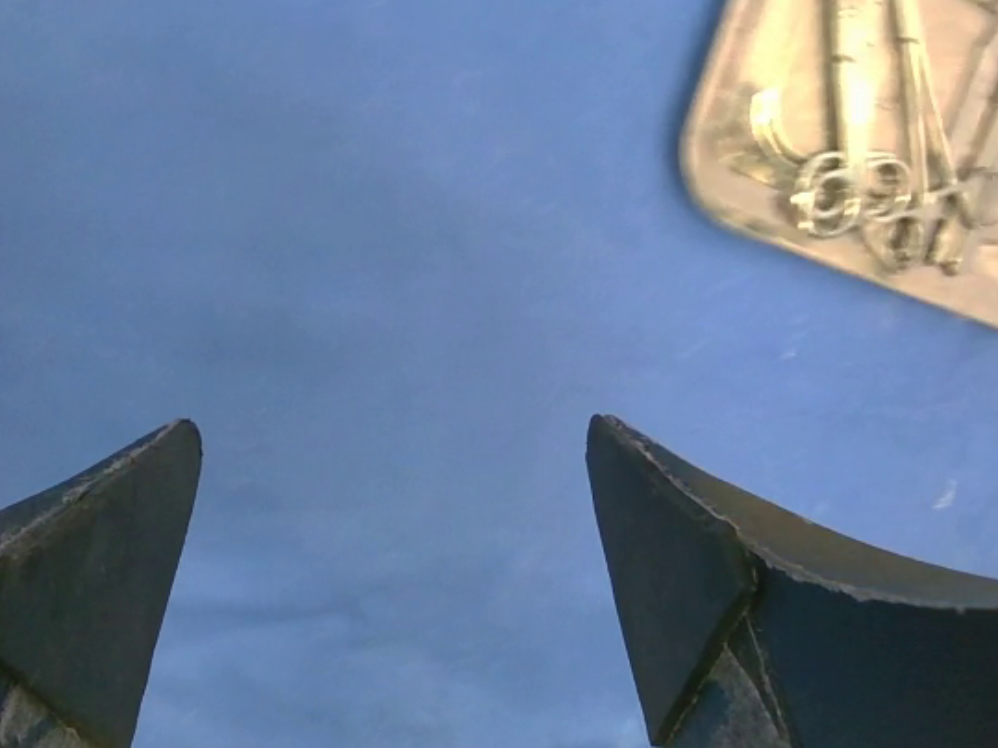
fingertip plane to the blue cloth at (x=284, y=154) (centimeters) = 11.6
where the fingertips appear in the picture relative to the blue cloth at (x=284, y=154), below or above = below
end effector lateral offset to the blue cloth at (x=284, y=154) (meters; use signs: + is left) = +0.040
